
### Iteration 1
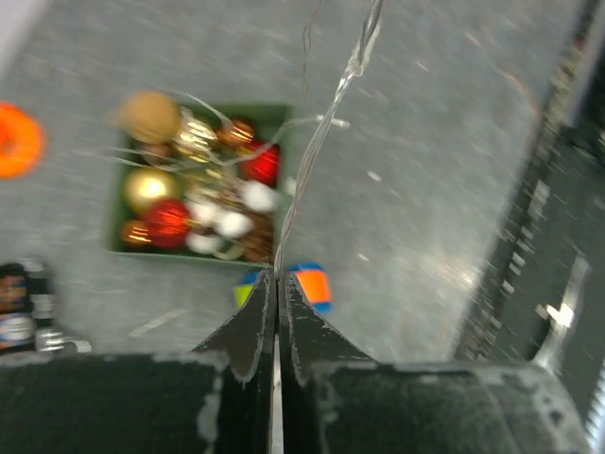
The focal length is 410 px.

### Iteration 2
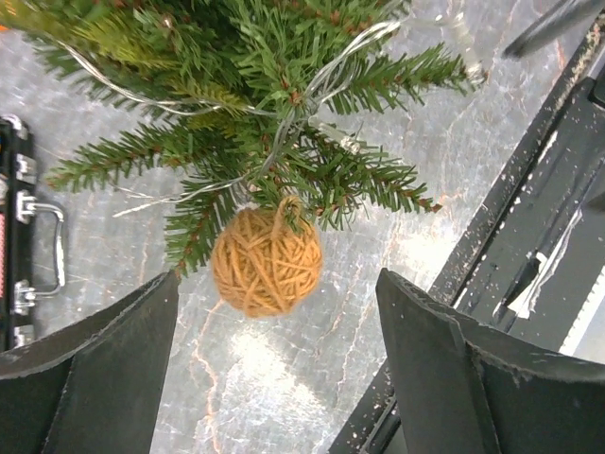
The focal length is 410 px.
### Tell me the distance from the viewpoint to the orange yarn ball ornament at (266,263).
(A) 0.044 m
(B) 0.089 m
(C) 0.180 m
(C)

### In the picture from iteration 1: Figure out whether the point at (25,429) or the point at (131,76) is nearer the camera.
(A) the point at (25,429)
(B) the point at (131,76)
(A)

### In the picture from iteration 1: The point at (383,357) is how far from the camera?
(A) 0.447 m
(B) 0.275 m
(A)

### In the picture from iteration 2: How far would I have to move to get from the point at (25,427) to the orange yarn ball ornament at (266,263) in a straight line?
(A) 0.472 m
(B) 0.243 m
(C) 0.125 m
(C)

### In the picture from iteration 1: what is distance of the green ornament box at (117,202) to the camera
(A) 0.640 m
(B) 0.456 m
(B)

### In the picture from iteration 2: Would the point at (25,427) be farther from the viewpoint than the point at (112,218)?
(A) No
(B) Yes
(A)

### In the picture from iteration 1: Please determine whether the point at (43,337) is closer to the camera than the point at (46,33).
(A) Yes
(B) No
(A)

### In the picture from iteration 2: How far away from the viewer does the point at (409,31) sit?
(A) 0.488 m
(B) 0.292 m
(A)

